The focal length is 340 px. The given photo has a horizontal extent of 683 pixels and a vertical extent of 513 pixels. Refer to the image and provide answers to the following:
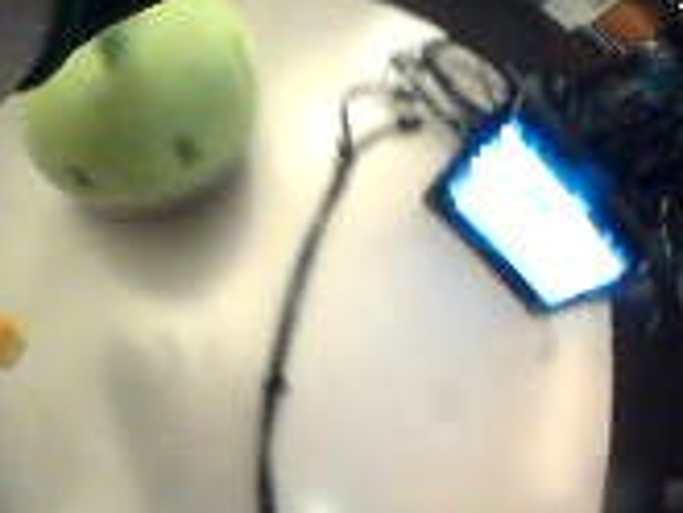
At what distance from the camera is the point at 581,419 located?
0.20m

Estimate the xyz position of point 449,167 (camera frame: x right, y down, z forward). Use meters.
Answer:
(0.066, -0.058, 0.206)

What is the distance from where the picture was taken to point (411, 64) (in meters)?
0.32

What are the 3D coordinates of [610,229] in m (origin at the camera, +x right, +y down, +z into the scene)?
(0.146, -0.023, 0.149)

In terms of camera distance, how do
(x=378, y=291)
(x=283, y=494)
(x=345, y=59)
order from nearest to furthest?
(x=283, y=494) → (x=378, y=291) → (x=345, y=59)

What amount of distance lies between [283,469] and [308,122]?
232 millimetres

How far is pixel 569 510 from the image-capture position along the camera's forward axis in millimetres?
166

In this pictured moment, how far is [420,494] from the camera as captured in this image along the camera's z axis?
15.4cm

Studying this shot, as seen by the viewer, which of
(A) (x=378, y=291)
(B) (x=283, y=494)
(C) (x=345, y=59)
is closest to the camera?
(B) (x=283, y=494)

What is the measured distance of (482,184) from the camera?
194mm

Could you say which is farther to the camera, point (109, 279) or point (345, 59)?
point (345, 59)

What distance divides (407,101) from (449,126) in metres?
0.04

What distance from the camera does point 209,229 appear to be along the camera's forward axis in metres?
0.19

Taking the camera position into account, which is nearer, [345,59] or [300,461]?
[300,461]

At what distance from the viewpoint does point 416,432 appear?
17.0 centimetres

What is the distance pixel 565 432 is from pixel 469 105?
287 millimetres

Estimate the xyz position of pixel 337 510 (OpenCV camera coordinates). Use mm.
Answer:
(-5, 130, 141)

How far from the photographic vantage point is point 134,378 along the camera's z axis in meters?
0.14

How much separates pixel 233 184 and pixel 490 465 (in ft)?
0.80

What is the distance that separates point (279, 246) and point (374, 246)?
0.06m

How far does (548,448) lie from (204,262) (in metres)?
0.26

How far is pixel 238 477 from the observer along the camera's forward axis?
136 mm
